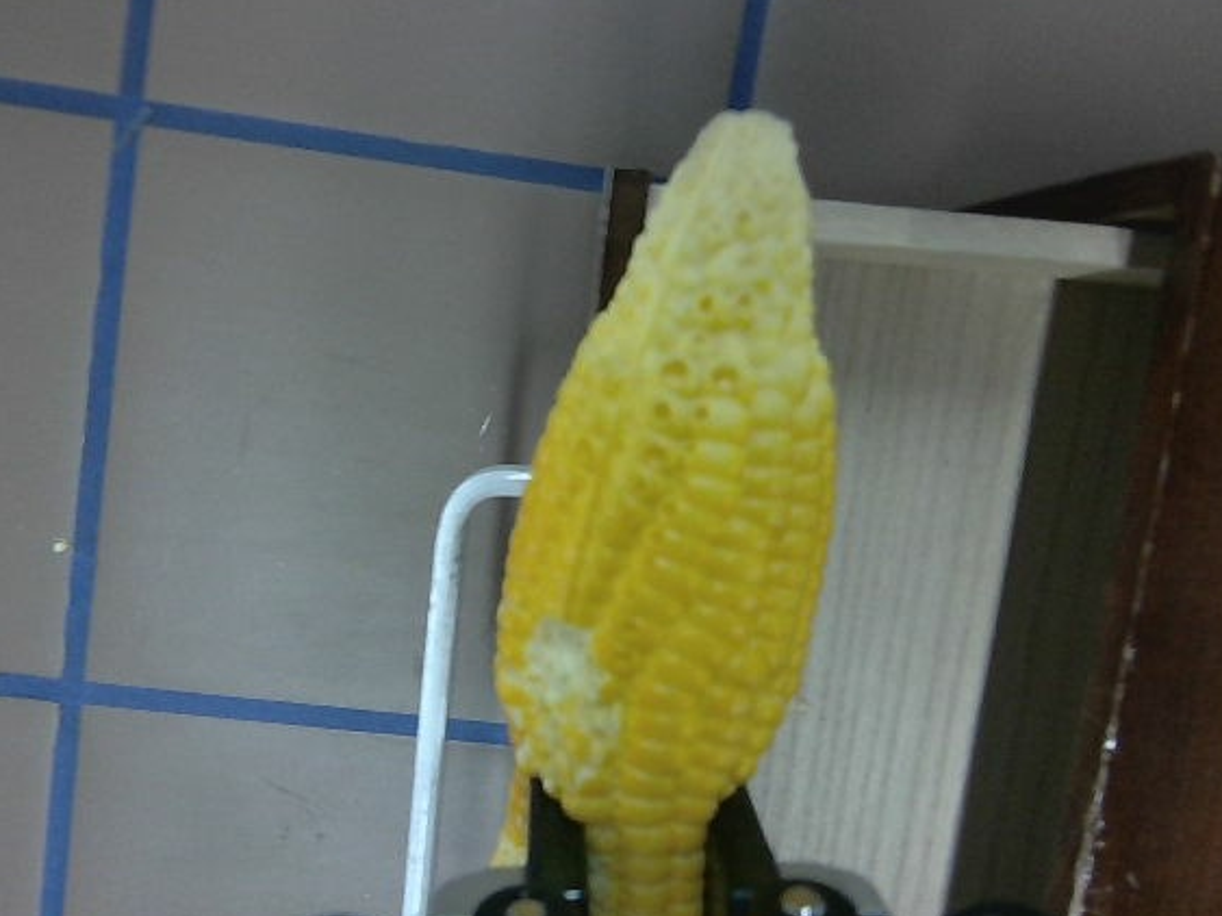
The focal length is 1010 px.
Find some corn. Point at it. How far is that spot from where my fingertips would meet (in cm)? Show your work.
Where the fingertips would meet: pixel (633, 825), depth ≈ 16.0 cm
Corn: pixel (676, 513), depth ≈ 12.4 cm
Forward = object depth - fingertip depth = 12.4 - 16.0 = -3.6 cm
Right of the fingertips ≈ 0.3 cm
Down from the fingertips ≈ -5.1 cm
Straight-line distance = sqrt(forward^2 + right^2 + down^2) = sqrt((-3.6)^2 + 0.3^2 + (-5.1)^2) = 6.2 cm
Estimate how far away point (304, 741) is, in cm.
43.5
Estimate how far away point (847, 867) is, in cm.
32.9
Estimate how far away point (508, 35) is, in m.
0.404
